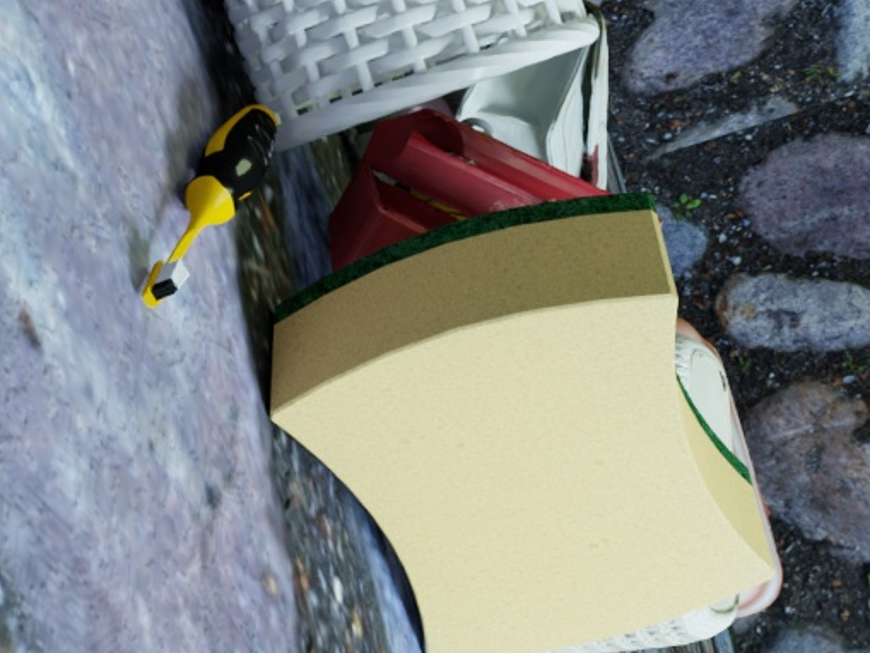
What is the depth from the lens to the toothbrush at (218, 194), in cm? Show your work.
Opposite edges: (251, 105), (156, 307)
Real span across the view ≈ 10.0 cm
Apparent span = sqrt((251 - 156)^2 + (307 - 105)^2) = 223 px
Focal length ≈ 1570 px
Distance from the camera = focal length * real span / apparent span = 1570 * 10.0 / 223 = 70.4 cm
